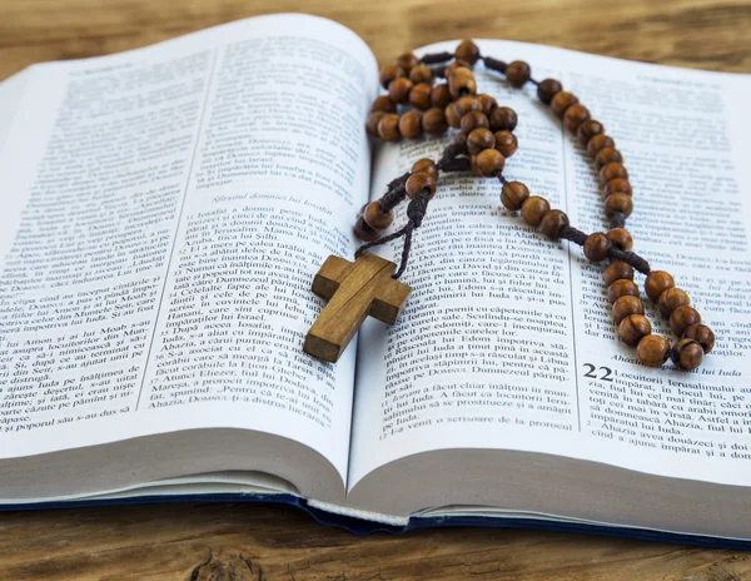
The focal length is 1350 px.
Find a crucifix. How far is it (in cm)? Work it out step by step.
Location: (352, 301)
Edge pixels: (307, 352), (388, 262)
Span in the image = √((388 - 307)² + (352 - 262)²) = 121 px
True span ≈ 3.6 cm
Distance from the camera = focal length × true span / span in the image = 1350 × 3.6 / 121 = 40.2 cm
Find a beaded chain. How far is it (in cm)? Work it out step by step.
Location: (515, 195)
Edge pixels: (382, 70), (712, 341)
Span in the image = √((712 - 382)² + (341 - 70)²) = 427 px
True span ≈ 13.8 cm
Distance from the camera = focal length × true span / span in the image = 1350 × 13.8 / 427 = 43.6 cm
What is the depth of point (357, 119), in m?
0.462
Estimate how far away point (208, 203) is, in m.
0.423
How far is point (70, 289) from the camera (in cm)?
41.0
